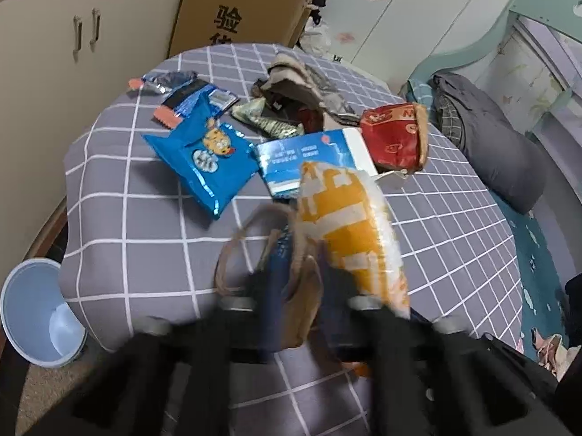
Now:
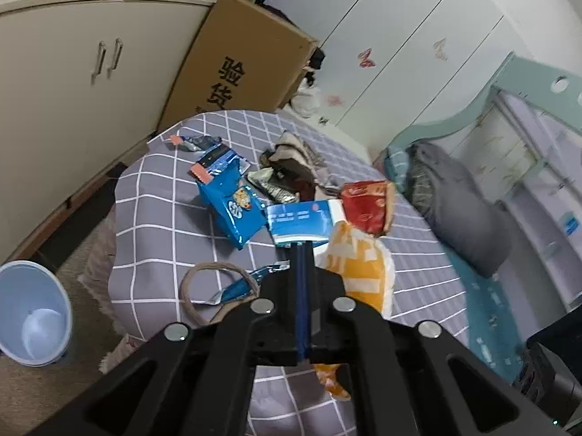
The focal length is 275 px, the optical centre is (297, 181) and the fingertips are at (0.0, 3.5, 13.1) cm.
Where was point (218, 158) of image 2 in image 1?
[189, 96]
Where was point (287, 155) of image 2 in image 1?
[280, 77]
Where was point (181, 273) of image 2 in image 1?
[132, 256]
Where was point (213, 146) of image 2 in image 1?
[185, 83]
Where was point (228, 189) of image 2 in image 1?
[193, 134]
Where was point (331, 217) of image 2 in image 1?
[349, 150]
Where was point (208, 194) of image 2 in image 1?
[160, 147]
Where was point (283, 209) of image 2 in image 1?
[280, 146]
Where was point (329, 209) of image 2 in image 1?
[345, 141]
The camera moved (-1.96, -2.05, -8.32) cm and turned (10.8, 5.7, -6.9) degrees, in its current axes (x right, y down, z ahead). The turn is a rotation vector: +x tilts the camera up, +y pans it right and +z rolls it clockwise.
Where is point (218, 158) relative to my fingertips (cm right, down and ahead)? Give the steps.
In image 1: (189, 96)
Lens distortion: too large to triangulate
Depth ≈ 31.0 cm
Right of the camera ≈ -9.2 cm
Down from the camera ≈ -2.6 cm
Offset = (right, down, depth) - fingertips = (-9.2, -2.6, 31.0) - (0.0, 3.5, 13.1) = (-9.2, -6.1, 17.9) cm
Would closing now pinch that exact spot? no
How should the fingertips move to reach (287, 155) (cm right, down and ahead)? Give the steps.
In image 1: (280, 77)
Lens distortion: too large to triangulate
Depth ≈ 33.4 cm
Right of the camera = (x - centre x) × depth / focal length = (287 - 297) × 33.4 / 275 = -1.2 cm
Down from the camera = (y - centre y) × depth / focal length = (155 - 181) × 33.4 / 275 = -3.2 cm
Offset = (right, down, depth) - fingertips = (-1.2, -3.2, 33.4) - (0.0, 3.5, 13.1) = (-1.2, -6.7, 20.3) cm
Would closing now pinch that exact spot? no
